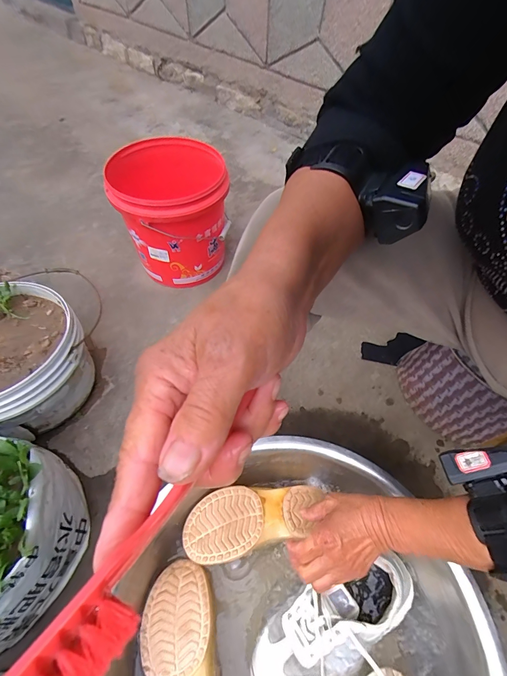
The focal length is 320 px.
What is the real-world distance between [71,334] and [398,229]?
532mm

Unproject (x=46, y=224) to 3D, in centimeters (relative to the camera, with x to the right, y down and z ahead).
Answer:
(-62.3, -34.1, 95.2)

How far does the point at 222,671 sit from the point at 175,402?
472 millimetres

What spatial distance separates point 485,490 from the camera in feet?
1.010

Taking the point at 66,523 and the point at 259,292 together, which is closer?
the point at 259,292

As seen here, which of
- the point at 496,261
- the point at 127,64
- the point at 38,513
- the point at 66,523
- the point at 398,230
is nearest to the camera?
the point at 398,230

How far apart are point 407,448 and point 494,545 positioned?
0.364 metres

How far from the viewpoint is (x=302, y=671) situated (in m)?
0.394

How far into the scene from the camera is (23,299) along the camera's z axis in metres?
0.594

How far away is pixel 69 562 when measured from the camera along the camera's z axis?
478 mm

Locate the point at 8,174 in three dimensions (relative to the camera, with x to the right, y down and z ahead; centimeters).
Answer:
(-87.6, -58.5, 112.8)

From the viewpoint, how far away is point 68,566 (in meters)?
0.481

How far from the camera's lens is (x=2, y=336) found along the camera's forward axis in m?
0.558

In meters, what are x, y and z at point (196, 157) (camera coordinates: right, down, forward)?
(-0.146, -0.464, 0.810)

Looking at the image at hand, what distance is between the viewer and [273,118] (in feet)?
4.492

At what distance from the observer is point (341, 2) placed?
97.3 centimetres

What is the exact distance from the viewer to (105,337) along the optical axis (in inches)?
29.60

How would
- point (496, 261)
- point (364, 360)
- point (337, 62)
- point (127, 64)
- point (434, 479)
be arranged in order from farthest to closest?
point (127, 64) → point (337, 62) → point (364, 360) → point (434, 479) → point (496, 261)

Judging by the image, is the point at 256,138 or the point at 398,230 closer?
the point at 398,230

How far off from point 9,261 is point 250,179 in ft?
2.736

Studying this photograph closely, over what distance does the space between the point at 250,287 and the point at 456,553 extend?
0.346 meters

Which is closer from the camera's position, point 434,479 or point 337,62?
point 434,479

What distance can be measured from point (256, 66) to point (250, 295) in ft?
5.390
